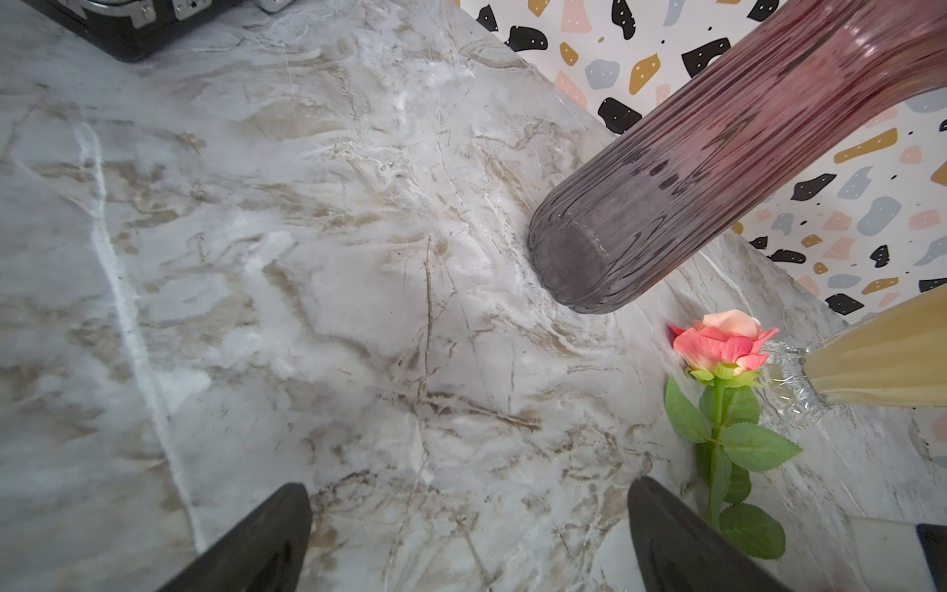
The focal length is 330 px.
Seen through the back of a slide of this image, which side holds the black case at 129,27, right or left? Right.
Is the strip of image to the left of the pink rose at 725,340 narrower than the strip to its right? No.
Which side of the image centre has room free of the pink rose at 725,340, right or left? Left.
